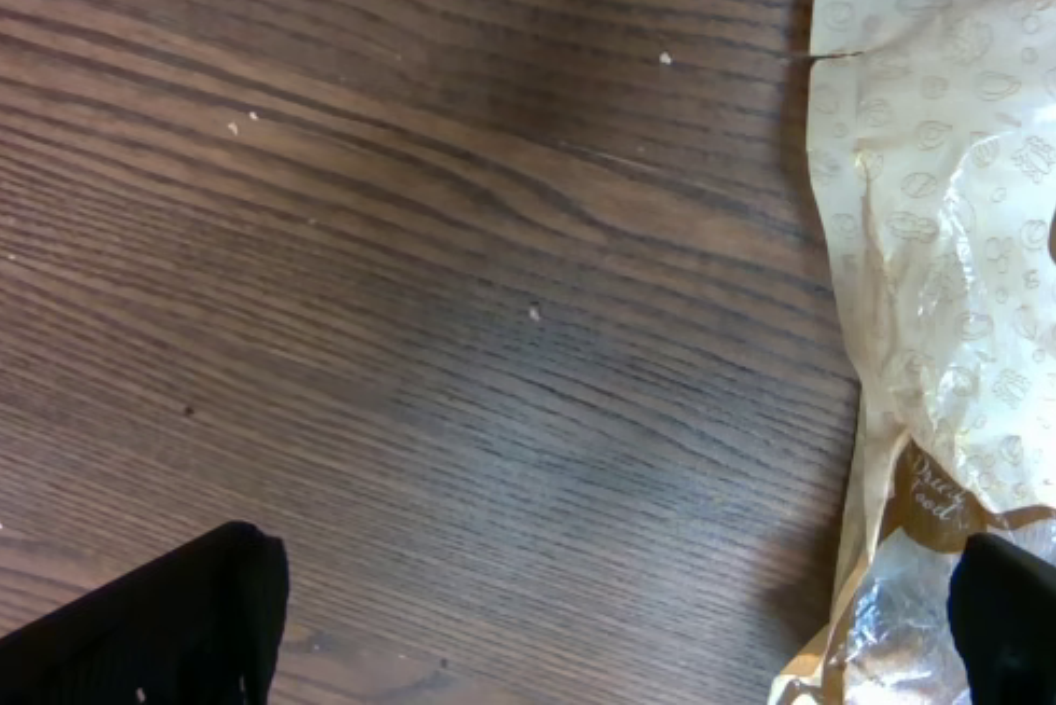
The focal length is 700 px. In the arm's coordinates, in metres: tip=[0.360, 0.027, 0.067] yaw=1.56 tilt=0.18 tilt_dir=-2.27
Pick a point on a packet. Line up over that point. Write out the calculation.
Packet: at (1054, 123)
Going straight down, the gripper lands at: (648, 355)
Offset right in the picture ≈ 0.067 m
Offset up in the picture ≈ 0.056 m
Picture right, in the arm's axes = (cos(yaw), sin(yaw)) = (cos(1.56), sin(1.56)) = (0.011, 1.000)
Picture up, in the arm's axes = (-sin(yaw), cos(yaw)) = (-1.000, 0.011)
Move = offset right × picture right + offset up × picture up = 0.067 × (0.011, 1.000) + 0.056 × (-1.000, 0.011) = (-0.055, 0.068) m
Goal = tip + move = (0.360, 0.027) + (-0.055, 0.068) = (0.305, 0.095) m
Distance to move = √((-0.055)² + 0.068²) = 0.087 m
Lined up to begin with (within 0.02 m)? 0.087 ≥ 0.02, so no
